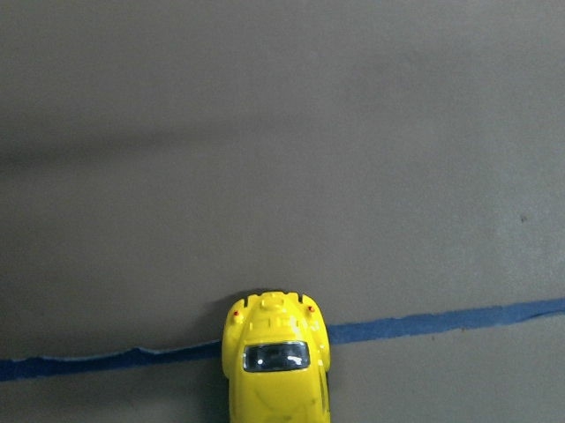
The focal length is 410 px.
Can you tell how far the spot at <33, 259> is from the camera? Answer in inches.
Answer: The camera is separated from the spot at <33, 259> by 7.6 inches.
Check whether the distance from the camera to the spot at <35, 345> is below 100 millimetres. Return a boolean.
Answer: false
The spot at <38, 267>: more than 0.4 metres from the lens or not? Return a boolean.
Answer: false
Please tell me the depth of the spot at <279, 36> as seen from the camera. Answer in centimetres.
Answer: The camera sees the spot at <279, 36> at a depth of 19.8 centimetres.
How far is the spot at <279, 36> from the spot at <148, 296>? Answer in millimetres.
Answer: Measured in 3D, the distance from the spot at <279, 36> to the spot at <148, 296> is 140 millimetres.
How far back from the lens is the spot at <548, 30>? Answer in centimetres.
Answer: The spot at <548, 30> sits 20.3 centimetres from the camera.
